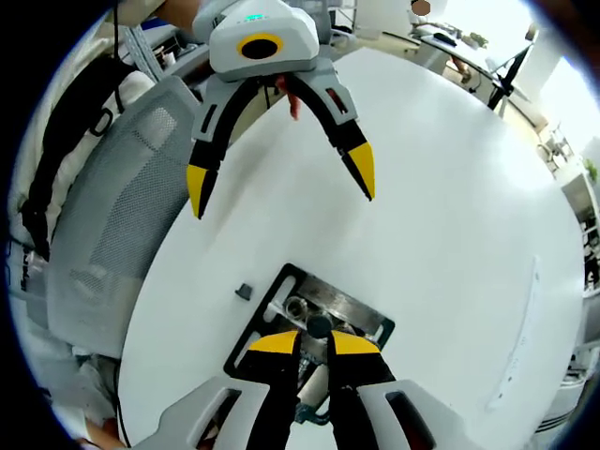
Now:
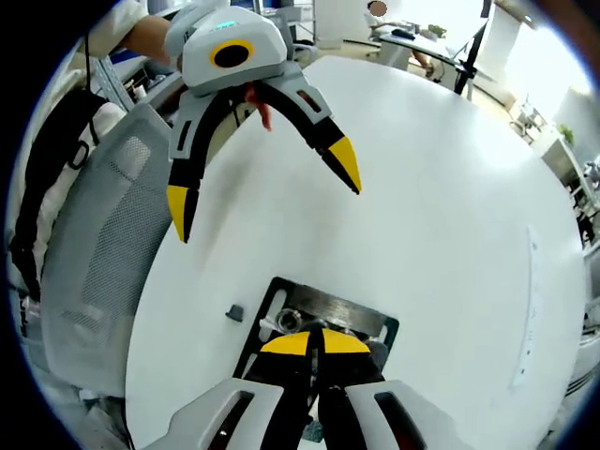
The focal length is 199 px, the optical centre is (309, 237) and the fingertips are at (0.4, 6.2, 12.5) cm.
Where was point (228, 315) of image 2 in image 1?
[237, 293]
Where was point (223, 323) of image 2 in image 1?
[231, 300]
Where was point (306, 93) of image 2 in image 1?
[334, 91]
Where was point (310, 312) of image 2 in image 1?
[316, 303]
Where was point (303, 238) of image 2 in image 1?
[316, 230]
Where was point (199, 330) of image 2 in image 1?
[205, 304]
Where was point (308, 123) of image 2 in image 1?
[333, 123]
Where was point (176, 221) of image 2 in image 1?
[193, 199]
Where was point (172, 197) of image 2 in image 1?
[190, 176]
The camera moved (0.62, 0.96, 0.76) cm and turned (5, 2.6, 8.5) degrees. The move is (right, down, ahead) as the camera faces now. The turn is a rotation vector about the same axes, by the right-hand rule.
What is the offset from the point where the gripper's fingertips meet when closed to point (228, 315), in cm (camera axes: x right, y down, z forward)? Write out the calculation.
Same point in image 1: (237, 293)
Lens distortion: too large to triangulate
Depth ≈ 17.9 cm
Right of the camera ≈ -8.2 cm
Down from the camera ≈ 7.9 cm
From the fingertips = (right, down, depth) - fingertips = (-8.2, 7.9, 17.9) - (0.4, 6.2, 12.5) = (-8.6, 1.7, 5.4) cm
If I closed now, would that point be between the fingertips? no
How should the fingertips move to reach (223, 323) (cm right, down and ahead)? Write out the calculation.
Same point in image 1: (231, 300)
Lens distortion: too large to triangulate
Depth ≈ 18.6 cm
Right of the camera ≈ -9.2 cm
Down from the camera ≈ 9.3 cm
From the fingertips = (right, down, depth) - fingertips = (-9.2, 9.3, 18.6) - (0.4, 6.2, 12.5) = (-9.6, 3.1, 6.1) cm
If I closed now, would that point be between the fingertips? no
